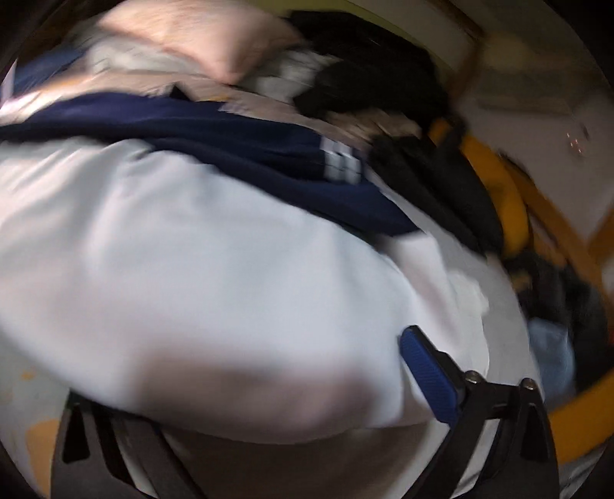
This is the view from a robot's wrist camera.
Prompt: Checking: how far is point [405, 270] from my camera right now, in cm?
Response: Estimated at 16.4 cm.

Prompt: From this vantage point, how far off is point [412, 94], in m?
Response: It's about 0.552 m away.

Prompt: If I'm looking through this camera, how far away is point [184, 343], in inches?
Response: Somewhere near 3.1 in.

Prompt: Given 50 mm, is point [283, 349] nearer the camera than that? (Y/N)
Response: N.

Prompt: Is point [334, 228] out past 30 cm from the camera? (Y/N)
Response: N.

